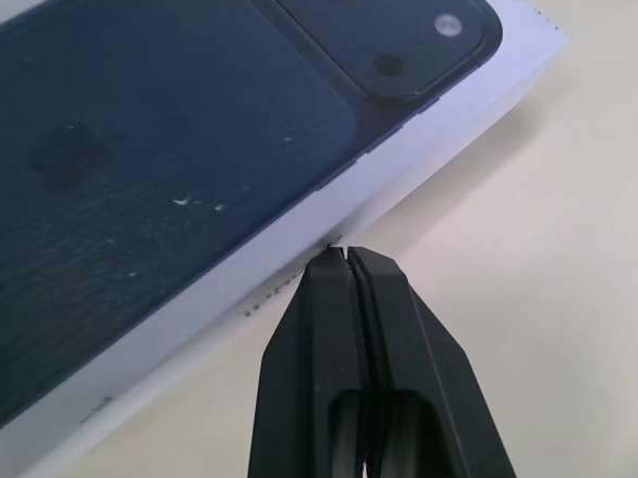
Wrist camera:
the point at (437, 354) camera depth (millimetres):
66
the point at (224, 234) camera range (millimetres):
84
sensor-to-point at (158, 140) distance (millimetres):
87
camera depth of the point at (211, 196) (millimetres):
85
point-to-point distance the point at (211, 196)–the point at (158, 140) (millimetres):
17
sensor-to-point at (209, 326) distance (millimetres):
81
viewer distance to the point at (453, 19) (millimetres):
99
